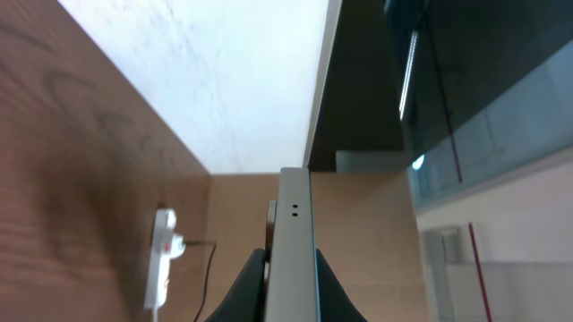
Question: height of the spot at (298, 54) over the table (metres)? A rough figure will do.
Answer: Approx. 0.32 m

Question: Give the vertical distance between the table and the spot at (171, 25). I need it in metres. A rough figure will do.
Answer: Approx. 0.13 m

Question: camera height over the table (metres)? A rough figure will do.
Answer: Approx. 0.29 m

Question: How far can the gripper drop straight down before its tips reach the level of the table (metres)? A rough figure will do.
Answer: Approx. 0.29 m

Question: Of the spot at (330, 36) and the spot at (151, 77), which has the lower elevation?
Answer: The spot at (151, 77)

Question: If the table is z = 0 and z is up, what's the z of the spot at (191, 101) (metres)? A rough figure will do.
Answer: Approx. 0.09 m

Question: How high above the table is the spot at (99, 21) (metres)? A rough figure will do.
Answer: Approx. 0.03 m

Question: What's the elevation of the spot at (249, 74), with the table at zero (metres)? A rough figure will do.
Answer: Approx. 0.23 m

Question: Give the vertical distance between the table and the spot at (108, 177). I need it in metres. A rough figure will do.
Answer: Approx. 0.00 m

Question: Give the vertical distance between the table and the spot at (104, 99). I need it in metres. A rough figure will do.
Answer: Approx. 0.00 m

